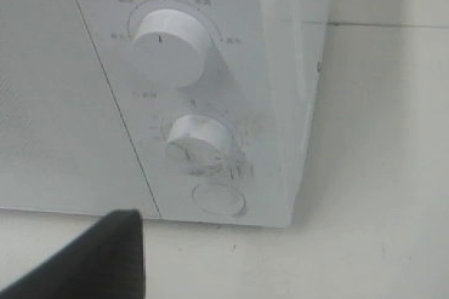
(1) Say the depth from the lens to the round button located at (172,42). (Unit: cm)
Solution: It's about 28.9cm away.
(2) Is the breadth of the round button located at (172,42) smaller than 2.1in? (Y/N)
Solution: Y
